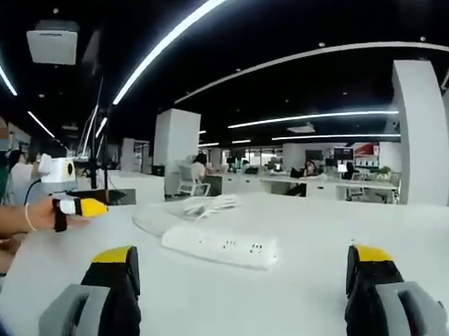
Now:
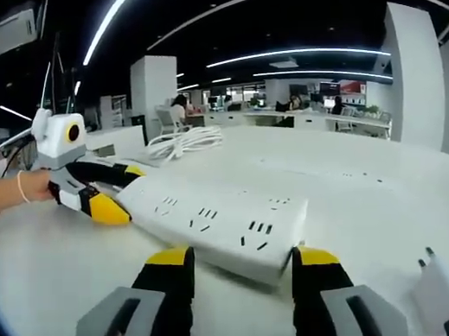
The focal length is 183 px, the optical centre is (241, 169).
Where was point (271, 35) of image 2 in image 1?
[289, 101]
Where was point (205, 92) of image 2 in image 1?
[224, 152]
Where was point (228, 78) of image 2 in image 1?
[248, 140]
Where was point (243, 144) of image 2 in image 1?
[258, 211]
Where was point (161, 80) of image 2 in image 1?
[184, 135]
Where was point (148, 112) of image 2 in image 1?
[169, 164]
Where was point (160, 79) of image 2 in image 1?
[183, 134]
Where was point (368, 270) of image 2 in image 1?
[322, 288]
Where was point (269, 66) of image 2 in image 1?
[287, 130]
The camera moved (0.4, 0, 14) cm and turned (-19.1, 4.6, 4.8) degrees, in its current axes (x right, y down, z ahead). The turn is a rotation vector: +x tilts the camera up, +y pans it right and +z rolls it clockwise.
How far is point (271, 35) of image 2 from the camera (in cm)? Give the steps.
In image 1: (289, 101)
Lens distortion: too large to triangulate
Estimated depth ≈ 332.7 cm
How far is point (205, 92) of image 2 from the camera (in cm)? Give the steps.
In image 1: (224, 152)
Lens distortion: too large to triangulate
Estimated depth ≈ 496.2 cm
